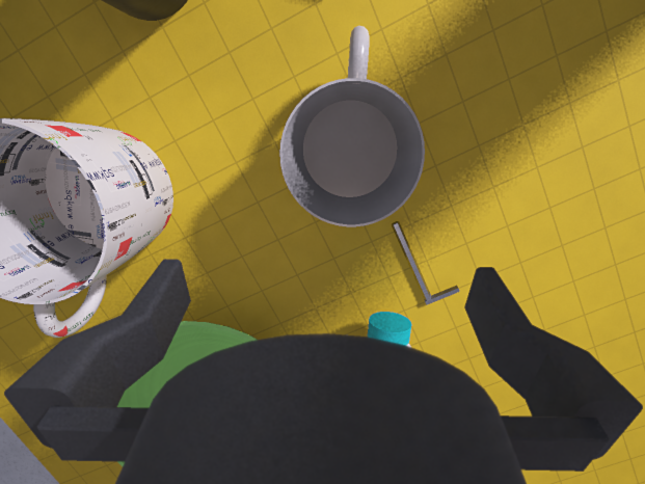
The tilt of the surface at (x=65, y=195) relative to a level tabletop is 0 degrees.
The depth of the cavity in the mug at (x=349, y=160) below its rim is 63 mm.
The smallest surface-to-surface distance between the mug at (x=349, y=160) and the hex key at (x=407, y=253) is 27 mm.
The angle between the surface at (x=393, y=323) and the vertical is 0 degrees.
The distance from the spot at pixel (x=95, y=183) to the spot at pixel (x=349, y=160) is 152 mm.
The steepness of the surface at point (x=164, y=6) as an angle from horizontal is 90 degrees.
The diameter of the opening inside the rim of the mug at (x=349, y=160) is 74 mm.
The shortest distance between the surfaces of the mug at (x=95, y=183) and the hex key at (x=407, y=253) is 160 mm.
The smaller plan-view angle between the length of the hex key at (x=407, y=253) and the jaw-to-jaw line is 63 degrees.
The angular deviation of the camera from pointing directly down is 17 degrees.
